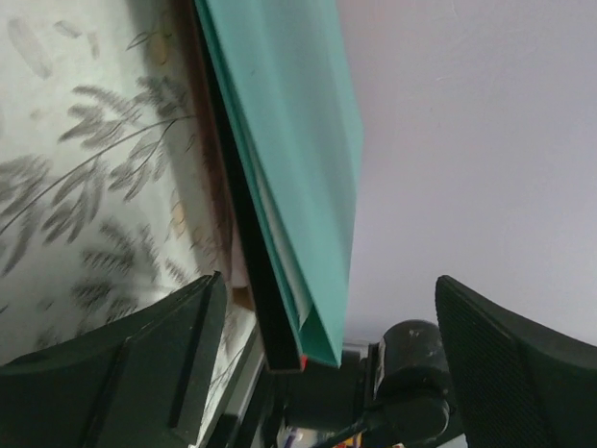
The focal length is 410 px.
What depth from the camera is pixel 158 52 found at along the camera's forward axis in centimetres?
14.5

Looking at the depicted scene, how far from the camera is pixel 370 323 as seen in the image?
0.689 metres

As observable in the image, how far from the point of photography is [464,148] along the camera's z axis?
52.8cm

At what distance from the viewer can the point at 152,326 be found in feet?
0.314

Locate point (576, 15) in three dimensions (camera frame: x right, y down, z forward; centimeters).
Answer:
(31.1, -23.4, 43.5)

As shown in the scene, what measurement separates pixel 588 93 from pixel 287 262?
1.608 feet

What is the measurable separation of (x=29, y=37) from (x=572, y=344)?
133 mm

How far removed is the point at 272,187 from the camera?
0.156 meters

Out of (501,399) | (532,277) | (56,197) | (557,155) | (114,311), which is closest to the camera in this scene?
(501,399)

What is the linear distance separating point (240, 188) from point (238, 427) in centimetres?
15.8

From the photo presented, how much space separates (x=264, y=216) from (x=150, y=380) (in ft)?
0.277

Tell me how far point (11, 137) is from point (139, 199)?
0.163 feet

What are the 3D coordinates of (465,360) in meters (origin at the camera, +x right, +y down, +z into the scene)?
(0.044, 0.036, 0.104)

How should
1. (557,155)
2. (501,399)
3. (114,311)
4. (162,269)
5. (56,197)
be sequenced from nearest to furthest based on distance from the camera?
(501,399), (56,197), (114,311), (162,269), (557,155)

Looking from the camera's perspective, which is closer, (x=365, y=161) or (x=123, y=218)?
(x=123, y=218)

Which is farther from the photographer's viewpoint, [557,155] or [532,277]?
[532,277]

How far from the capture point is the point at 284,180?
0.170m

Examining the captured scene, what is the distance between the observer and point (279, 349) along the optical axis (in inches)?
8.66

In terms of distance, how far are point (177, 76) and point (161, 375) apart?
11.1cm

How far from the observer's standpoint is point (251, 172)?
0.154m

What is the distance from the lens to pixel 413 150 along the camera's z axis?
544 mm

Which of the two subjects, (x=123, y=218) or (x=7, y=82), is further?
(x=123, y=218)

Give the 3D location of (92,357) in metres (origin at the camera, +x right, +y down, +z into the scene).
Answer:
(-0.036, 0.023, 0.075)
